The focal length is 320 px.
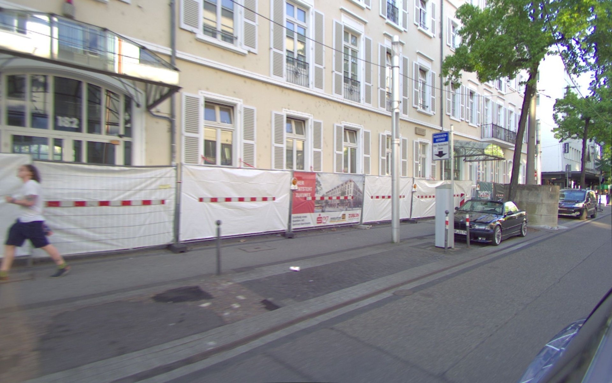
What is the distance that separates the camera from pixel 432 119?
1730 cm

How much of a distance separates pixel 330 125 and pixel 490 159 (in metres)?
16.7

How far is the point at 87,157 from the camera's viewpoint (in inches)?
285

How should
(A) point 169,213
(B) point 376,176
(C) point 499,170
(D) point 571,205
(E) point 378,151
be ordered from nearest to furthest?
1. (A) point 169,213
2. (B) point 376,176
3. (E) point 378,151
4. (D) point 571,205
5. (C) point 499,170

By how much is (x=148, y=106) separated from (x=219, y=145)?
7.26ft

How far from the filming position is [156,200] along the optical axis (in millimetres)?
7114

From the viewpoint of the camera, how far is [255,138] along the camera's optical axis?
32.5 ft

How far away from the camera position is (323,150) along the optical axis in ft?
39.1

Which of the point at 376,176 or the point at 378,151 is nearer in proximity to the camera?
the point at 376,176

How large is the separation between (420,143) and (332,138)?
21.2ft

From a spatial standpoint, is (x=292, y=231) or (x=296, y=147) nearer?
(x=292, y=231)

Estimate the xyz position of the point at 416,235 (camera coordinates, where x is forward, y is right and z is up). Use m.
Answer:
(10.40, 3.77, -1.52)

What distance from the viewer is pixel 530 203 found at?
14313 mm

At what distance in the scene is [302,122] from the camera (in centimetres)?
1163

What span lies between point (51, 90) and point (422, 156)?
1556cm

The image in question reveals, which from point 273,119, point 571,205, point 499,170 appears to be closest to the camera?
point 273,119

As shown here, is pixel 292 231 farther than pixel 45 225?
Yes

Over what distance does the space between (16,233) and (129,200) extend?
1.93m

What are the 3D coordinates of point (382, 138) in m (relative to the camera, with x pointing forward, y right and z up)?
(14.17, 3.61, 2.10)

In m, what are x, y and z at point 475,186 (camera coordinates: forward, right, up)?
(21.29, 11.68, 0.06)

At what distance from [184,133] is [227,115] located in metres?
1.61

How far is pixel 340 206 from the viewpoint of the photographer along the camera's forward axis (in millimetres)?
11323

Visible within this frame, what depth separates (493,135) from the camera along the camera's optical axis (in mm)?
23049
